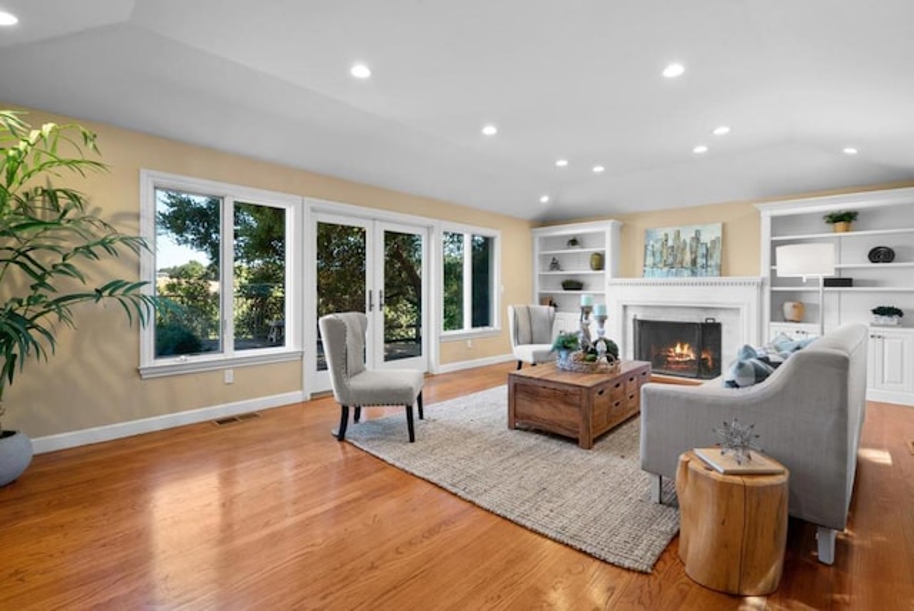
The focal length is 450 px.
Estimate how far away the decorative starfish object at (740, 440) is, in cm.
192.5
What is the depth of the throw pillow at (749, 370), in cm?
232.6
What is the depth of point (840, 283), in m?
5.043
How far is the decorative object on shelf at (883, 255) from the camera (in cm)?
488.9
